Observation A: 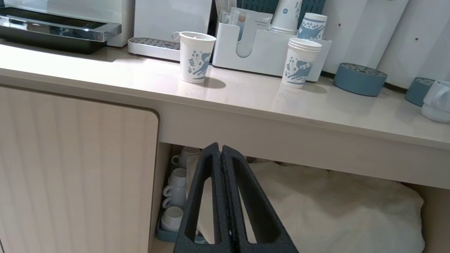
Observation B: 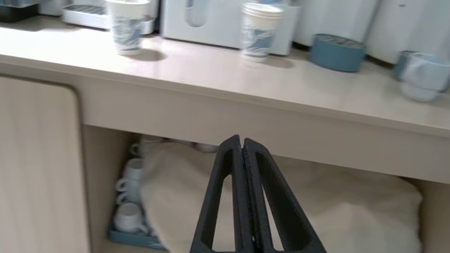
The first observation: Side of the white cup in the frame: right.
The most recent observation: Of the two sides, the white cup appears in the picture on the left.
